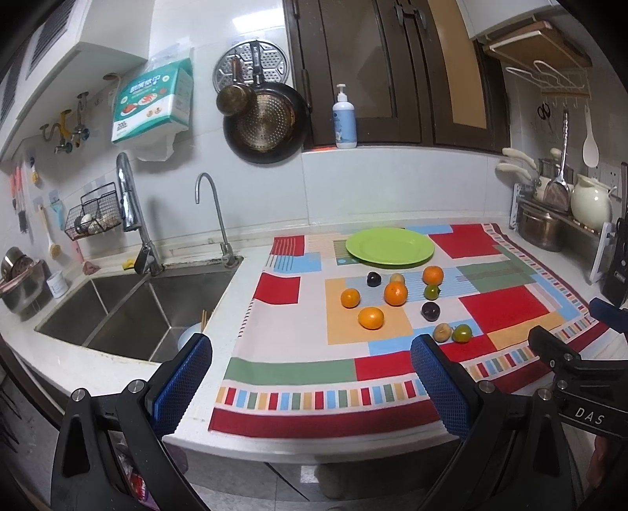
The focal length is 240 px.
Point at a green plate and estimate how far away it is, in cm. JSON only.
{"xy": [380, 245], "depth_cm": 59.4}
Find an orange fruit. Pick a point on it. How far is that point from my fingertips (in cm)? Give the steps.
Where the fingertips would meet: pixel (310, 329), depth ~ 13.1 cm
Orange fruit: pixel (395, 293), depth ~ 37.1 cm
Forward = object depth - fingertip depth = 37.1 - 13.1 = 24.0 cm
Right of the fingertips ~ 13.7 cm
Down from the fingertips ~ 0.9 cm
Straight-line distance = sqrt(forward**2 + right**2 + down**2) = sqrt(24.0**2 + 13.7**2 + 0.9**2) = 27.6 cm
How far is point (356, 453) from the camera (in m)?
0.185
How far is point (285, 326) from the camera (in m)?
0.372
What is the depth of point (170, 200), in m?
0.645
